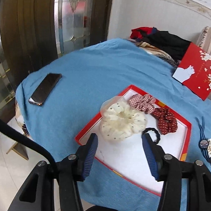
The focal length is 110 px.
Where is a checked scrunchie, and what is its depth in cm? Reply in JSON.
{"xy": [142, 102], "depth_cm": 32.0}
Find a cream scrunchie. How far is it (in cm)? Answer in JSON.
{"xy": [121, 122], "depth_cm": 27.0}
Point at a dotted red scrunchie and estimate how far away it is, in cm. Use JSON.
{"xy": [165, 120], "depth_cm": 30.2}
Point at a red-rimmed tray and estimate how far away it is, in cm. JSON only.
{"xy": [187, 139], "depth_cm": 28.3}
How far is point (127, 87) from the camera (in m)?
0.361
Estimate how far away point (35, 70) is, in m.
0.608
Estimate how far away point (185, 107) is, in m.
0.394
